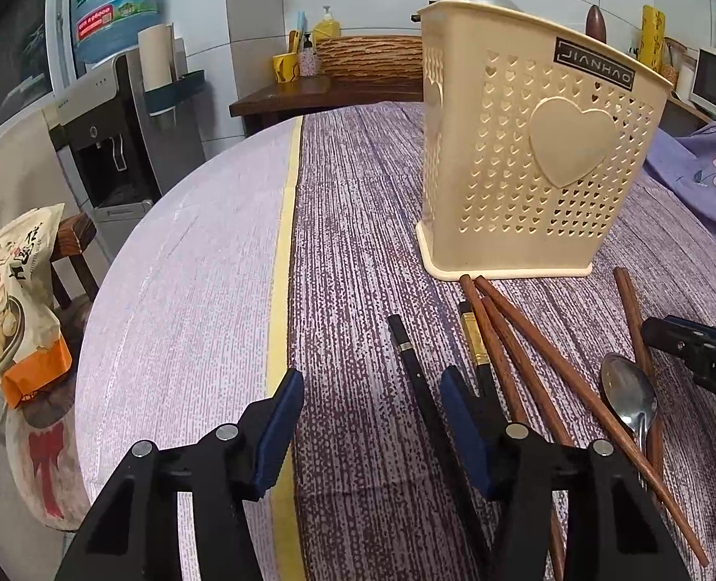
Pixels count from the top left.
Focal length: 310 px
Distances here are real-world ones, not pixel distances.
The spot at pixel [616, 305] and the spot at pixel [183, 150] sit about 988 mm from each other.
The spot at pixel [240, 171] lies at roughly 306 mm from the camera.
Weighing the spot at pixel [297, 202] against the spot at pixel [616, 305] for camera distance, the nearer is the spot at pixel [616, 305].
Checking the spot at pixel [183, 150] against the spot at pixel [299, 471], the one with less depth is the spot at pixel [299, 471].
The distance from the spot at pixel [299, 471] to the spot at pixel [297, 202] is 208 mm.
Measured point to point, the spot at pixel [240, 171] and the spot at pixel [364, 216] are 172 mm apart.
